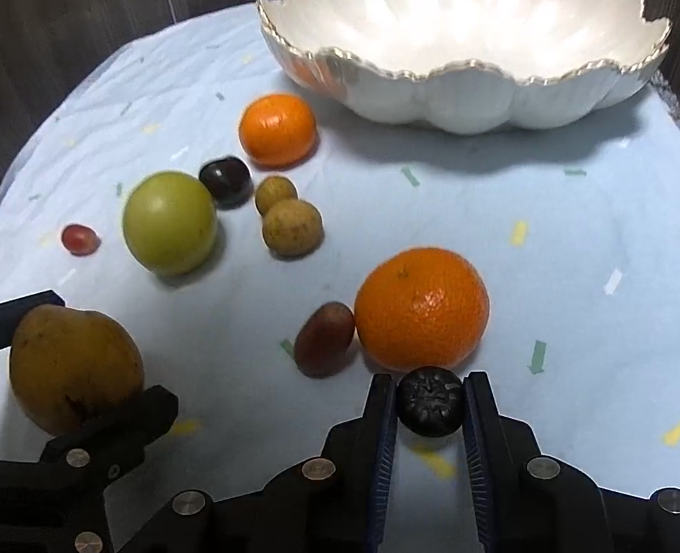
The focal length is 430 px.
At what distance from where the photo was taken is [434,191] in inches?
8.36

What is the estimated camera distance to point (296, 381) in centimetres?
16.2

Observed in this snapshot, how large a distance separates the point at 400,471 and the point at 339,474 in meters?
0.07

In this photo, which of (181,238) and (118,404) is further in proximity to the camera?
(181,238)

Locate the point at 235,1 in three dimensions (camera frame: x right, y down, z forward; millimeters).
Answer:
(-171, -388, 522)

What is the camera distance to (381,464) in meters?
0.08

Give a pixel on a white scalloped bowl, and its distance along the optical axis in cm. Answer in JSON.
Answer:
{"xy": [471, 98], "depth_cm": 17.3}

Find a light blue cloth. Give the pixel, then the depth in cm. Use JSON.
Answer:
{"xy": [632, 281], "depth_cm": 15.7}

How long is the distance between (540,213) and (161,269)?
0.594 ft

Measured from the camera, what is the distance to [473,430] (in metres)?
0.09

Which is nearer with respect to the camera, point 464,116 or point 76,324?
point 76,324

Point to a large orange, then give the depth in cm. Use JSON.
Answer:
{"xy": [422, 307], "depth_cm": 13.2}

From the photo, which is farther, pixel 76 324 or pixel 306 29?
pixel 306 29

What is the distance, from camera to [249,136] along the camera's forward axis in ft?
0.76

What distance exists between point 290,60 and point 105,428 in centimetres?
19.7

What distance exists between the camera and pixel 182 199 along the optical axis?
0.602ft

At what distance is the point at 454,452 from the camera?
133 mm

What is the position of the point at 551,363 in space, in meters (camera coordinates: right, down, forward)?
(0.078, 0.033, 0.146)

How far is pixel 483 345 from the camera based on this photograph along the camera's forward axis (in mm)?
157

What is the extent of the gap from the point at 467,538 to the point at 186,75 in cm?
40.0

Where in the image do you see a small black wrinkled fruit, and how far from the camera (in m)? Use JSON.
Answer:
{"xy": [431, 400], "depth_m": 0.113}

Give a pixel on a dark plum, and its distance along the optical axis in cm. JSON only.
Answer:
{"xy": [226, 180], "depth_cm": 21.9}
